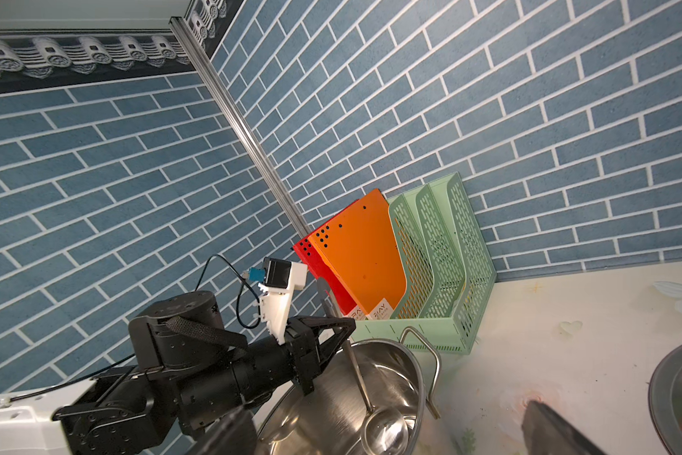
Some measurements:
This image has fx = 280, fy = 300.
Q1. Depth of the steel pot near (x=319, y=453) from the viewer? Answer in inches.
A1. 17.4 inches.

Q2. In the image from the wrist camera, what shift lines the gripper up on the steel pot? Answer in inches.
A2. 3.8 inches to the left, 14.5 inches down.

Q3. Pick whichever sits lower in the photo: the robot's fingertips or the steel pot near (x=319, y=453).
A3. The steel pot near (x=319, y=453).

